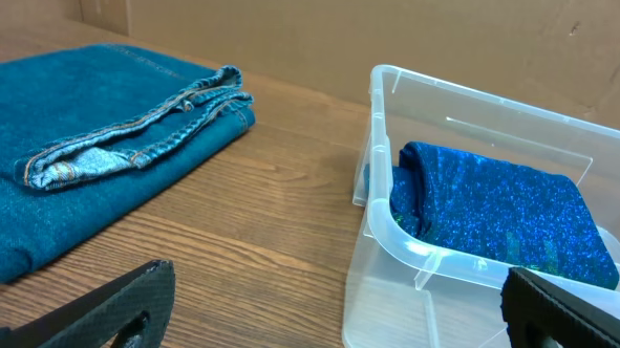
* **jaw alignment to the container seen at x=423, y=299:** 4.8 centimeters to the right, 7.9 centimeters down.
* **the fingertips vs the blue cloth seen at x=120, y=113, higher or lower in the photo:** Lower.
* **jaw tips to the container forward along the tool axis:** 6.4 centimeters.
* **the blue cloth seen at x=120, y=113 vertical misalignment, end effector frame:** 3.5 centimeters down.
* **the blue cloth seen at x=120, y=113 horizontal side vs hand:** Left.
